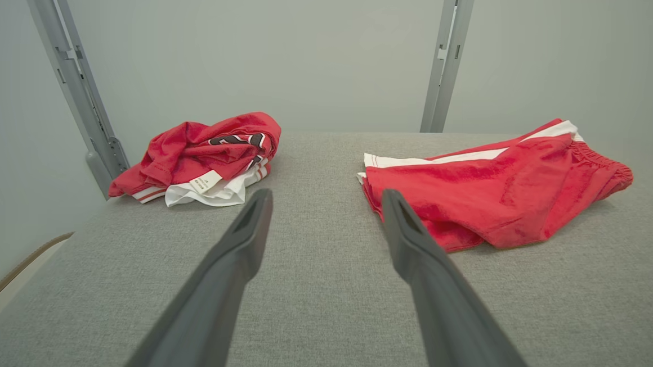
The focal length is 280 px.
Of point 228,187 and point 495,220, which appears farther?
point 228,187

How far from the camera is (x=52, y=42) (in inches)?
24.31

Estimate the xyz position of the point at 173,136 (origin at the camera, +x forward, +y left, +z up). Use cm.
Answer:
(34.6, 19.7, 6.0)

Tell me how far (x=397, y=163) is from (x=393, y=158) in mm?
17

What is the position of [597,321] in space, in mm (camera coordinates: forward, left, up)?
(221, -224, -115)

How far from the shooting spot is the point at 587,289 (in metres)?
0.242

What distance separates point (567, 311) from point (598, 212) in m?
0.170

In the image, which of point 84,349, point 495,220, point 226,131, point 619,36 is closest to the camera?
point 84,349

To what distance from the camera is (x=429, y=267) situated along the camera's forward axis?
75 millimetres

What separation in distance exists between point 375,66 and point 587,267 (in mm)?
662

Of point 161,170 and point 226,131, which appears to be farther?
point 226,131

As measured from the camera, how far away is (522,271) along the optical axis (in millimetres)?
256

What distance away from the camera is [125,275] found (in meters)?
0.249

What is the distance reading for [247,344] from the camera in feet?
0.672

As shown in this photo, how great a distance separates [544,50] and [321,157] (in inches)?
30.19

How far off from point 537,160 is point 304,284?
0.291m

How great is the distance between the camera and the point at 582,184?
12.51 inches

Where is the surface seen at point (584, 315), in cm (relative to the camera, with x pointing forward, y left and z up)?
(22.5, -21.6, -11.0)

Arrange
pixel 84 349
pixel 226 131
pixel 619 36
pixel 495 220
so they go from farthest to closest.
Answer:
pixel 619 36, pixel 226 131, pixel 495 220, pixel 84 349

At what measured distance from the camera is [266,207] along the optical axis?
0.316ft

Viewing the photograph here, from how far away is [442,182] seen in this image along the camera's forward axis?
0.338 m

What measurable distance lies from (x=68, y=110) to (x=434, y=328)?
0.919 meters

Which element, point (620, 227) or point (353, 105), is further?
point (353, 105)
